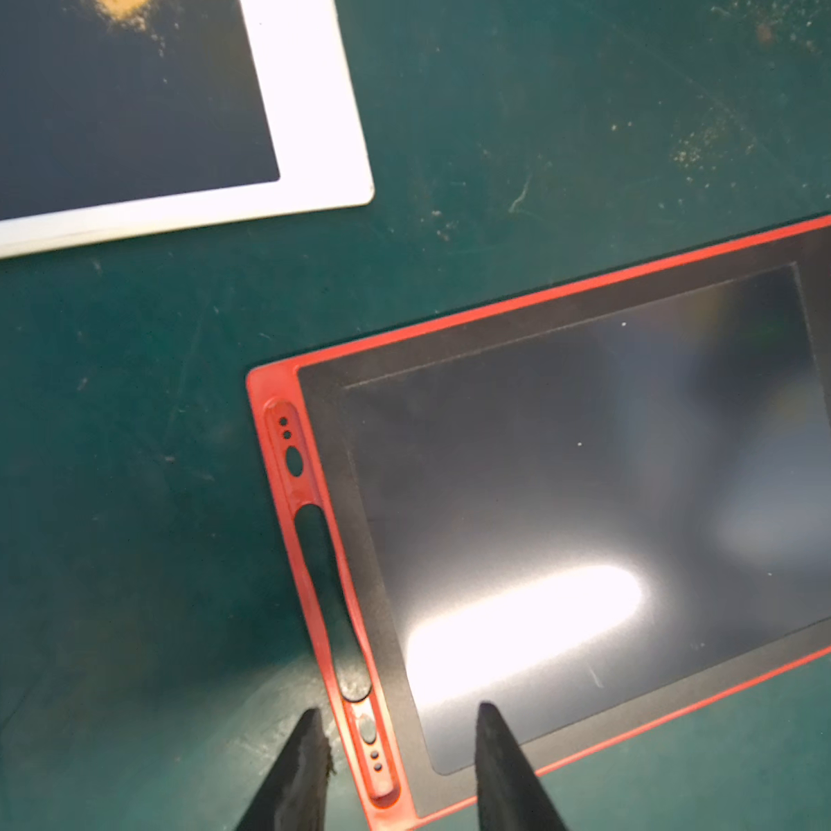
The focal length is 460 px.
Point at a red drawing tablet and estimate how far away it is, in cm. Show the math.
Pixel: (603, 474)
Endpoints: (544, 290), (660, 722)
Apparent size = sqrt((660 - 544)^2 + (722 - 290)^2) = 447 px
Real size ≈ 14.6 cm
Depth = focal length * real size / apparent size = 460 * 14.6 / 447 = 15.0 cm
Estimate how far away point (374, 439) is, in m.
0.147
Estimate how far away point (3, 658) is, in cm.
13.3
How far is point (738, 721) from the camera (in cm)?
16.8
